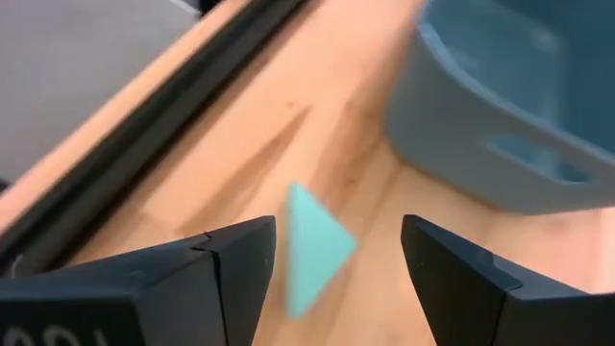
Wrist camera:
The surface at x=256, y=167: more than 80 mm from the lens or not? True or false?
Answer:
True
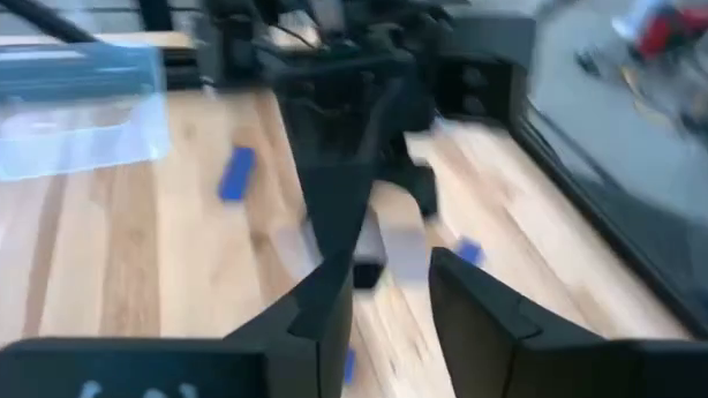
The surface at x=15, y=109: more than 890 mm from the lens or not? True or false?
Answer:
False
